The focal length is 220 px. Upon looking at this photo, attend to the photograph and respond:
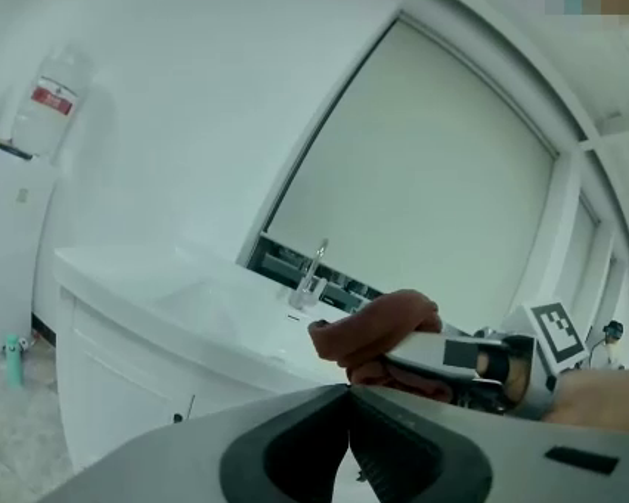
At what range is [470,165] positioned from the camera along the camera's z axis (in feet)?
3.391

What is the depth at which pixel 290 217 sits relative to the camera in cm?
97.0

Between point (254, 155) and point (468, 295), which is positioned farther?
point (468, 295)

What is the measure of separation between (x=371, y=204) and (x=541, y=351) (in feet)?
3.063

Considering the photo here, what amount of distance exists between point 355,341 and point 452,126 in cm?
136.8

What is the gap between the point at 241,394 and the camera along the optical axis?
34.0 centimetres

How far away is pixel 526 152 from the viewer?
1071 mm

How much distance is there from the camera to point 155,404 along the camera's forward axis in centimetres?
32.9

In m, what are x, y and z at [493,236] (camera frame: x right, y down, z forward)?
(1.016, -0.110, 1.046)

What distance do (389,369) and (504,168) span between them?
60.43 inches

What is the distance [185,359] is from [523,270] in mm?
1713

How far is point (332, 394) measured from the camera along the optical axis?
0.286 ft

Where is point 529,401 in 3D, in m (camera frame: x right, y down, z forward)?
(0.157, 0.108, 0.097)

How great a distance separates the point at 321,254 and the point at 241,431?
0.618m

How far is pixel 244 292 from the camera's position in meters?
0.714

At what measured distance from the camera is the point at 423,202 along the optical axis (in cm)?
101.0

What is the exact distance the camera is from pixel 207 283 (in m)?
0.650

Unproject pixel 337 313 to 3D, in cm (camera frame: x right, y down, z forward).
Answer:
(8.2, 22.8, 79.6)

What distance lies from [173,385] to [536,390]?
502 mm

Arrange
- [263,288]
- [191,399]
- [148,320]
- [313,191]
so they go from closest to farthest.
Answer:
[148,320]
[191,399]
[263,288]
[313,191]

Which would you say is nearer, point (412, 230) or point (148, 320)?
point (148, 320)

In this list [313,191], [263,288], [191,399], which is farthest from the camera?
[313,191]
